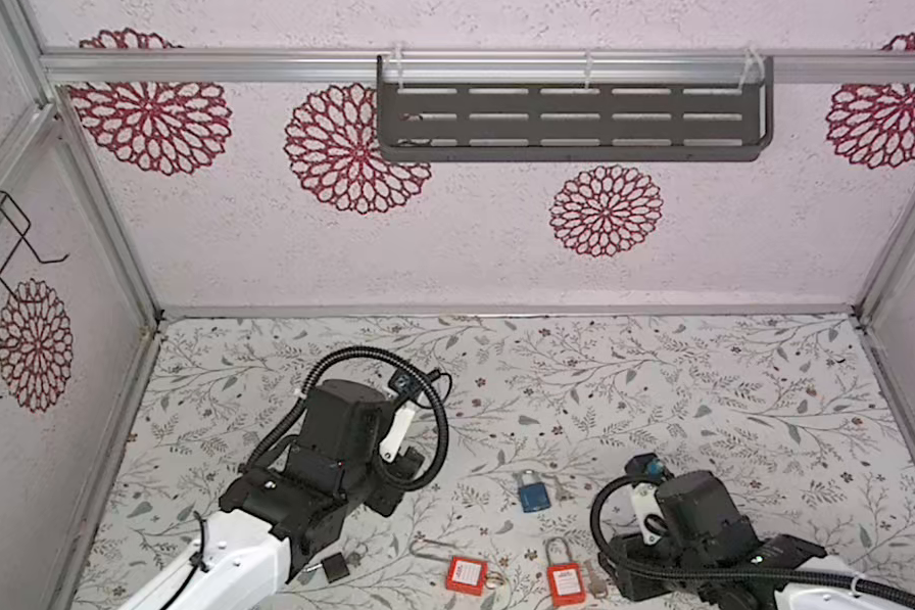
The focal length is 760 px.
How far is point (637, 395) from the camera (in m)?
1.134
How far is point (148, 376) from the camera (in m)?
1.172
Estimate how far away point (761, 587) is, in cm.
62.1
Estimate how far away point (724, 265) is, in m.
1.226
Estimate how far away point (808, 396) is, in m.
1.135
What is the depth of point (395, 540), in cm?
97.9
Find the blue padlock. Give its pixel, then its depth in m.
(535, 500), 1.007 m
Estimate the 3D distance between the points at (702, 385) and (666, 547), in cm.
43.3
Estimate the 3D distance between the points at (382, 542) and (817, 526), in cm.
56.9
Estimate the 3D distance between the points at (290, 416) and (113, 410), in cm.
66.7
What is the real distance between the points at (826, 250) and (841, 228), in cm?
4.8
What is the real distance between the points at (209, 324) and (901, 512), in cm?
105.6
